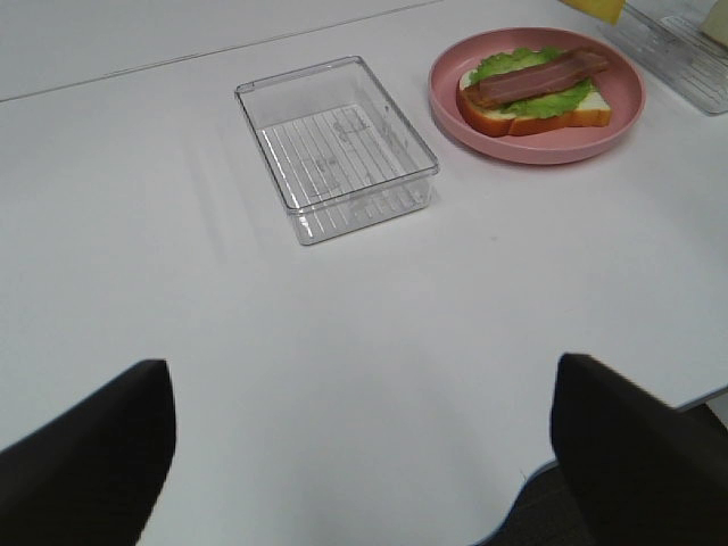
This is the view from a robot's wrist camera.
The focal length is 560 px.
What is the Euclidean distance between the spot at (395, 56) and the spot at (316, 74)? In metres, please. Tell me briefly.
Answer:
Just about 0.136 meters.
Quick one: depth of the spot at (356, 41)? In metres, please. Tell me briefly.
Answer:
Close to 0.688 meters.
How much distance lies between the spot at (463, 396) and the spot at (573, 414), point to point? In metres, please. Answer in a sentence.
Answer:
That's roughly 0.279 meters.
Straight-line distance, the spot at (146, 424) to the spot at (127, 504)? In metres, please. Tell me briefly.
Answer:
Around 0.013 meters.
